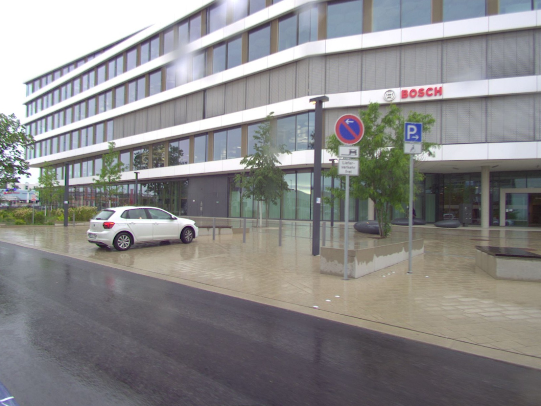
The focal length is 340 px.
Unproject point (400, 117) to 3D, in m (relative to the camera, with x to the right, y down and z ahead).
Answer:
(2.84, -1.82, 7.62)

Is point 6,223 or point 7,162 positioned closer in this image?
point 6,223

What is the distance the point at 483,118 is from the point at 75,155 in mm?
52735

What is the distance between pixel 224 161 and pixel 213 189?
4.49 metres

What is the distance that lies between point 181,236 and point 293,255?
15.7ft

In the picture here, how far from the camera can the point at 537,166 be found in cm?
2686

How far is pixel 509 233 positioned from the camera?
27.9 m

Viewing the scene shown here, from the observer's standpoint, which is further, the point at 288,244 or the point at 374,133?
the point at 288,244

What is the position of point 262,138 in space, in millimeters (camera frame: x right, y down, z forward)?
(-575, -4108, 21984)

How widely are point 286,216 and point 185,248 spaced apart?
30648 millimetres

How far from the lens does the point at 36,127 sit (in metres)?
62.6

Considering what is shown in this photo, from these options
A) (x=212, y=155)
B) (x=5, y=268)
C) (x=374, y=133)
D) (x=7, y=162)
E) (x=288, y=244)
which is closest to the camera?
(x=374, y=133)

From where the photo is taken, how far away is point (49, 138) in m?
57.5

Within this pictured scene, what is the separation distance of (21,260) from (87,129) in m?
48.0

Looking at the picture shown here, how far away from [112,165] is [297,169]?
15.6 metres

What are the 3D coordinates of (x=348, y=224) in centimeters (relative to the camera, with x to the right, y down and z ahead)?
(599, 165, 2666)

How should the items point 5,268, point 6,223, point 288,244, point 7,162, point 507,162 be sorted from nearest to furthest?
point 5,268 < point 288,244 < point 507,162 < point 6,223 < point 7,162

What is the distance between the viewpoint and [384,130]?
6.64m

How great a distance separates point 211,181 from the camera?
35992 mm

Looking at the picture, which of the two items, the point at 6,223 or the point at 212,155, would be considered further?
the point at 212,155

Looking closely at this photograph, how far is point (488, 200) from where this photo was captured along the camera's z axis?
2637cm

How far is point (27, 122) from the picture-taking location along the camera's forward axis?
6445 cm

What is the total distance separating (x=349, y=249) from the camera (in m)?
11.6
